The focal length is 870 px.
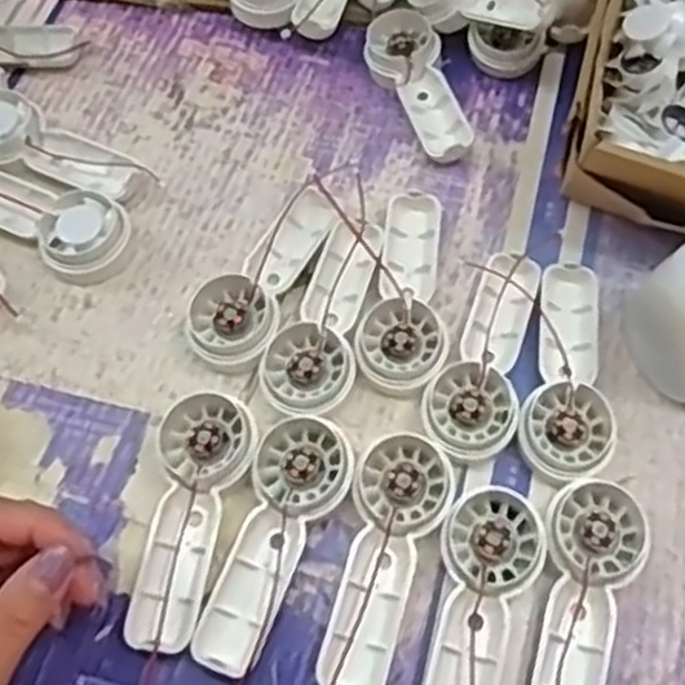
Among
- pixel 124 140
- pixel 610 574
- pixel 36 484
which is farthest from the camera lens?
pixel 124 140

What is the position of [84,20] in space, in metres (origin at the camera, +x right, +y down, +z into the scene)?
(-0.172, -0.217, 0.569)

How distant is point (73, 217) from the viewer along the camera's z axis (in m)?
0.485

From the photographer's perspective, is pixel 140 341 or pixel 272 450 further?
pixel 140 341

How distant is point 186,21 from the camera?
0.567 m

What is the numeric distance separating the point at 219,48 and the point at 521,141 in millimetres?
210

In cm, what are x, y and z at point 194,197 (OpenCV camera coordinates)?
(-8.6, -8.8, 51.6)

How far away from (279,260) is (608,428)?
196 millimetres

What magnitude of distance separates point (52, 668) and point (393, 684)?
14.9 centimetres

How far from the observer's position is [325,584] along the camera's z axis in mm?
432

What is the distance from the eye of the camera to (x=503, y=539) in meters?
0.410

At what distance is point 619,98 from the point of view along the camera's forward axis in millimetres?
428

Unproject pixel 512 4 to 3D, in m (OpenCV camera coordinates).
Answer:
(0.103, -0.205, 0.491)

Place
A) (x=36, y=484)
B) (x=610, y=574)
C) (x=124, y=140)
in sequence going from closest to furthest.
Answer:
(x=610, y=574) → (x=36, y=484) → (x=124, y=140)

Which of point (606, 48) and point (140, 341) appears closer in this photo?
point (606, 48)

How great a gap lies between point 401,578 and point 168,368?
0.160 m

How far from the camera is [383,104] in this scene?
530 millimetres

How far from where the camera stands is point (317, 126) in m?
0.530

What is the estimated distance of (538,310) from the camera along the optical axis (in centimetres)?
45.7

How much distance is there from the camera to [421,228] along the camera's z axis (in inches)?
19.17

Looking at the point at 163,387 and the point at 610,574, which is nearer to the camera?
the point at 610,574

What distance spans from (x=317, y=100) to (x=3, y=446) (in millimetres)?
259

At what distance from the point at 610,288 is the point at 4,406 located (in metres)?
0.323
